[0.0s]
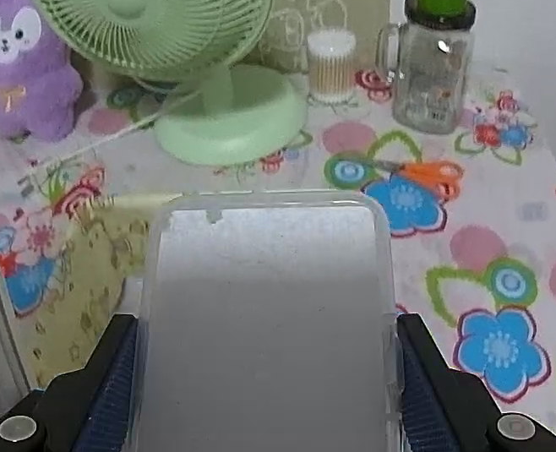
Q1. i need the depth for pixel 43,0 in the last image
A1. 395 millimetres

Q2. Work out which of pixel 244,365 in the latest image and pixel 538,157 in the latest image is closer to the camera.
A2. pixel 244,365 in the latest image

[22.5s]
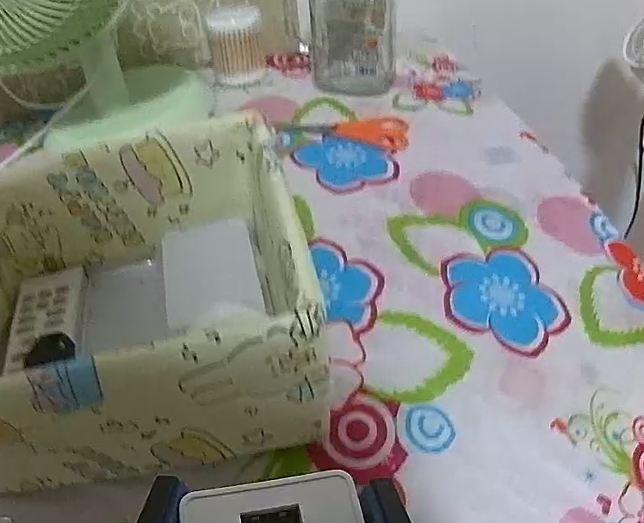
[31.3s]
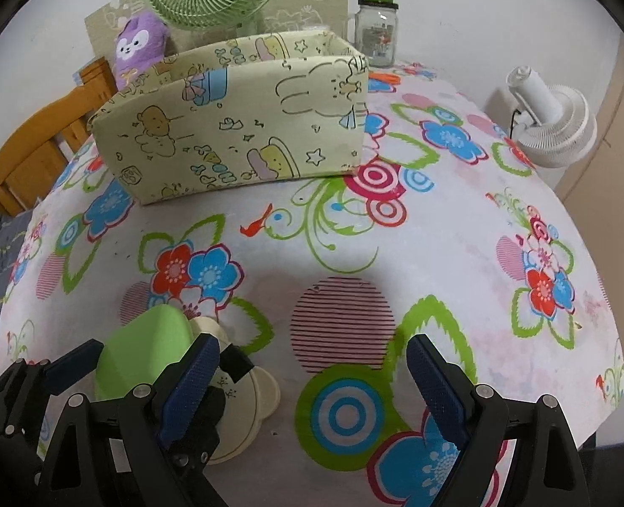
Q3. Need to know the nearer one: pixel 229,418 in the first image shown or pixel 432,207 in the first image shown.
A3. pixel 229,418 in the first image shown

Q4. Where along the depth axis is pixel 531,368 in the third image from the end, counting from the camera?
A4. 358 millimetres

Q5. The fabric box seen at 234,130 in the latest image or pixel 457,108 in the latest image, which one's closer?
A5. the fabric box seen at 234,130 in the latest image

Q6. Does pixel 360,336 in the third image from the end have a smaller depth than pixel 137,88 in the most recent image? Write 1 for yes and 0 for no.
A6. 1

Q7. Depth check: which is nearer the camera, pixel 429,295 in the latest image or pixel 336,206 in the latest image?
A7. pixel 429,295 in the latest image

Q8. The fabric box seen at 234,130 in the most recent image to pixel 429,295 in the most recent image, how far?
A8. 160 millimetres

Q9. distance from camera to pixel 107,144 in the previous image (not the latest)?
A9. 272 millimetres

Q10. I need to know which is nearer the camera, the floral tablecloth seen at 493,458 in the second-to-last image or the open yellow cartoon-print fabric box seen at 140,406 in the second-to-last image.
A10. the open yellow cartoon-print fabric box

